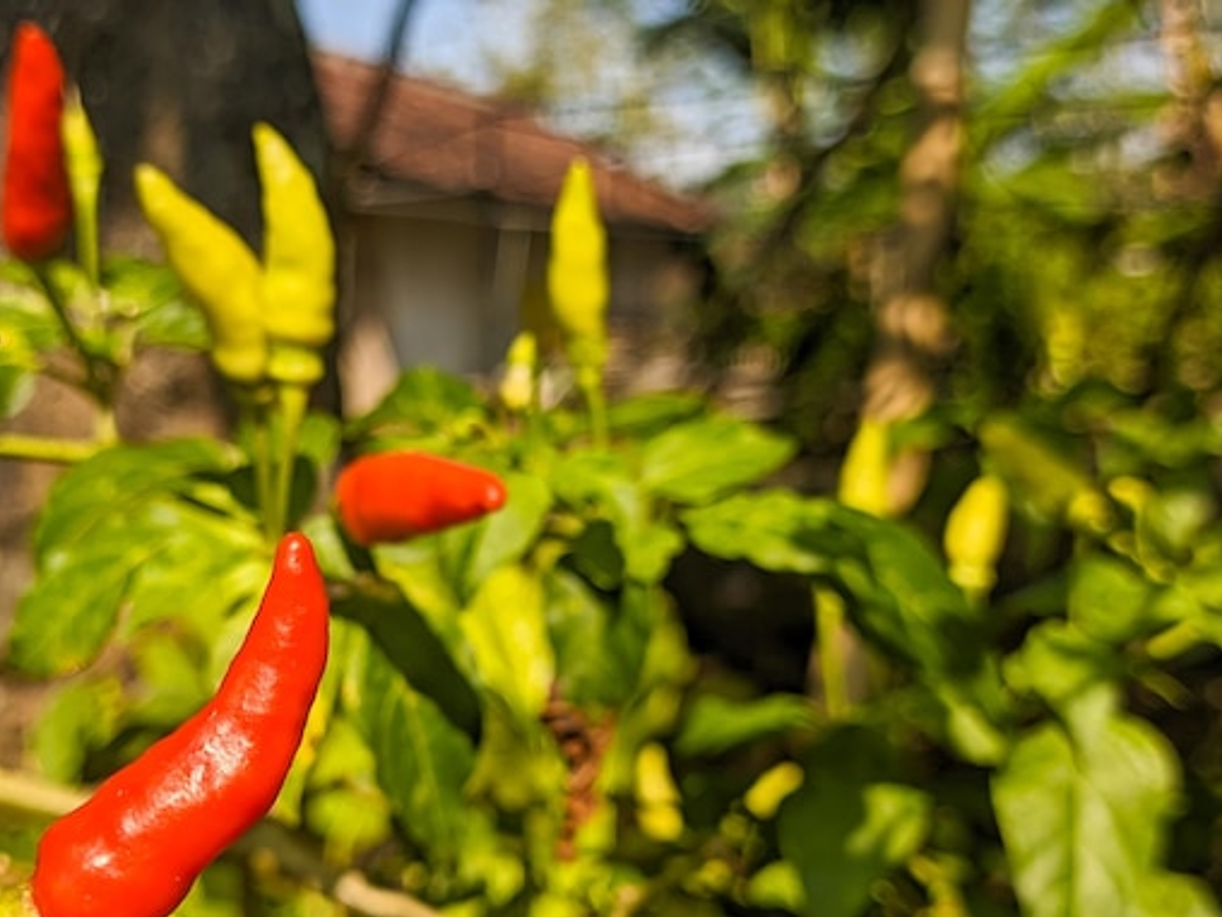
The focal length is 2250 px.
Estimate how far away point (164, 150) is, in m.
0.444
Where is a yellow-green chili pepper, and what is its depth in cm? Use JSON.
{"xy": [294, 261], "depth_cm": 31.1}
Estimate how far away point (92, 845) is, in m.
0.220
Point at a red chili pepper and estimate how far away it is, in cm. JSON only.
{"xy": [188, 776], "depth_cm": 22.0}
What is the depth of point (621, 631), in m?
0.315
